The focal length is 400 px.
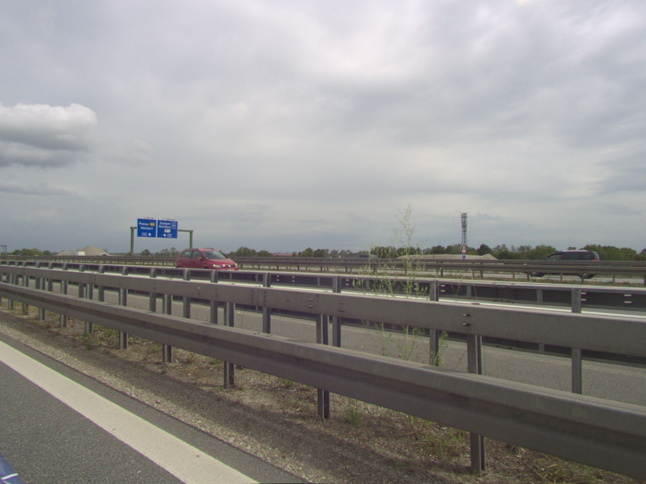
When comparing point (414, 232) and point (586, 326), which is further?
point (586, 326)

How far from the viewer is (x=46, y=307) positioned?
33.7 feet

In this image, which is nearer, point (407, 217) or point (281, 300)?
point (407, 217)

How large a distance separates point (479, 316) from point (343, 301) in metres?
3.74

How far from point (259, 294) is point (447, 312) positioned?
634 centimetres

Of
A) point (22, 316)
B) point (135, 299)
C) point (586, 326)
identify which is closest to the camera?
point (586, 326)

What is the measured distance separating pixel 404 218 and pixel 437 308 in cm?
659

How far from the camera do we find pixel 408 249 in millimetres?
4023

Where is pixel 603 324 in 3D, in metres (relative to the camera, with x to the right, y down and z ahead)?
(5.29, 1.52, 8.00)

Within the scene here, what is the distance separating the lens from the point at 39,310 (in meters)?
9.46

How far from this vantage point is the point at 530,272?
18707 millimetres

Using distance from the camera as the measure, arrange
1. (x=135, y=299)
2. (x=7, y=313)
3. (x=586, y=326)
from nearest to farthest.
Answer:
1. (x=586, y=326)
2. (x=7, y=313)
3. (x=135, y=299)

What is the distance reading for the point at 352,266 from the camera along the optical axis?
24.4 m

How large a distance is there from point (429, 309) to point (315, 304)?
2.95 meters

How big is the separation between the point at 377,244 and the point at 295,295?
8901 millimetres

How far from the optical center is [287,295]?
514 inches

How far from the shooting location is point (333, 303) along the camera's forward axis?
11.2 metres

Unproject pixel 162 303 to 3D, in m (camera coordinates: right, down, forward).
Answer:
(-4.61, 1.70, 11.26)

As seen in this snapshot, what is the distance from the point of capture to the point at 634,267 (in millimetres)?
16173

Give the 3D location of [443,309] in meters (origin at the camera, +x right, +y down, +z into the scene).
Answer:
(2.87, 1.58, 9.84)

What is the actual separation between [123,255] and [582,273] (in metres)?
42.4

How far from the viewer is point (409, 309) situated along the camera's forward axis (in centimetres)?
1015

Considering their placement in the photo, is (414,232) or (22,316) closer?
(414,232)
